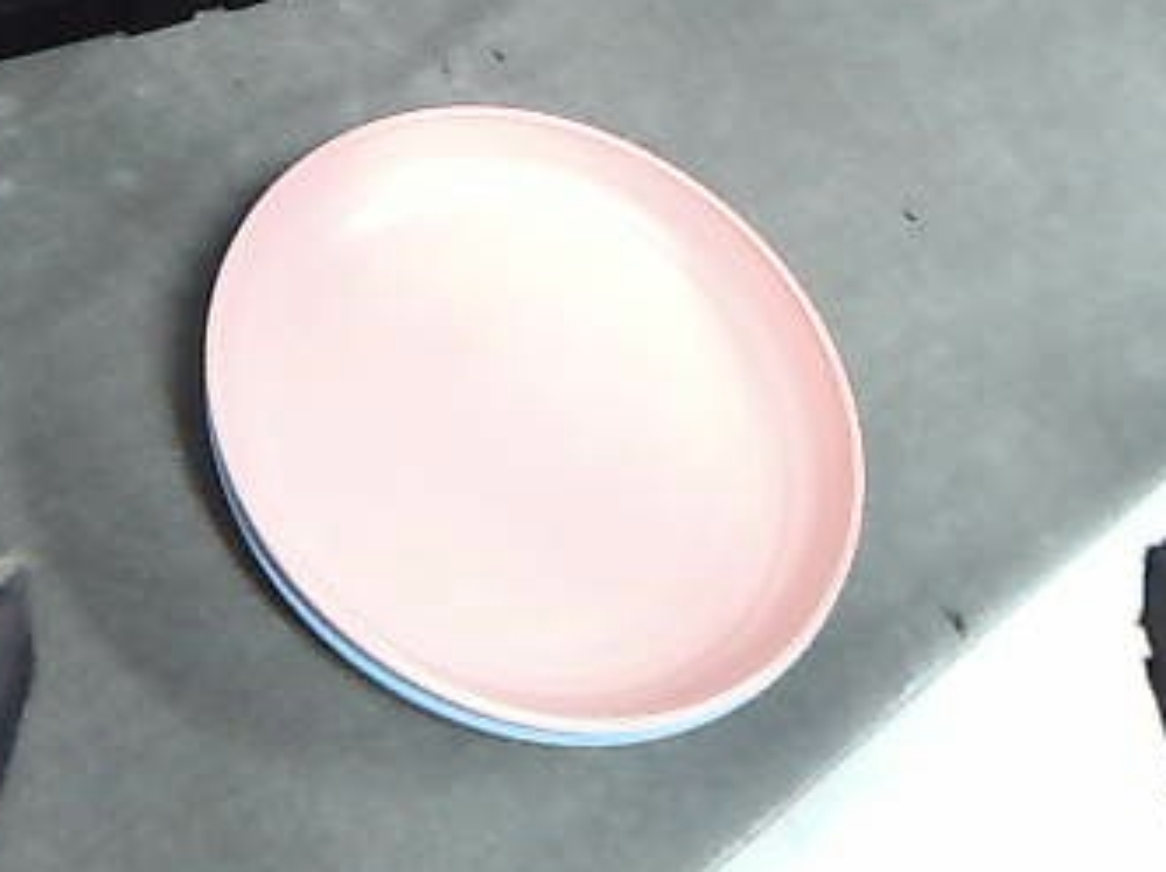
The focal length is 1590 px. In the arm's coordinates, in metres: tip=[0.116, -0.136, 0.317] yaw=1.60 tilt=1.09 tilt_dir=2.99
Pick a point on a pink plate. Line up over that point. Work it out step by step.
Pink plate: pixel (530, 404)
Going straight down, the gripper lands: below the image
Error right in the image: about 0.074 m
Error up in the image: about 0.212 m
Image right, in the arm's axes = (cos(yaw), sin(yaw)) = (cos(1.60), sin(1.60)) = (-0.029, 1.000)
Image up, in the arm's axes = (-sin(yaw), cos(yaw)) = (-1.000, -0.029)
Move = error right * image right + error up * image up = 0.074 * (-0.029, 1.000) + 0.212 * (-1.000, -0.029) = (-0.214, 0.068) m
New position = tip + move = (0.116, -0.136) + (-0.214, 0.068) = (-0.098, -0.068) m
Distance to move = sqrt((-0.214)^2 + 0.068^2) = 0.225 m
Lined up already (within 0.02 m)? 0.225 >= 0.02, so no
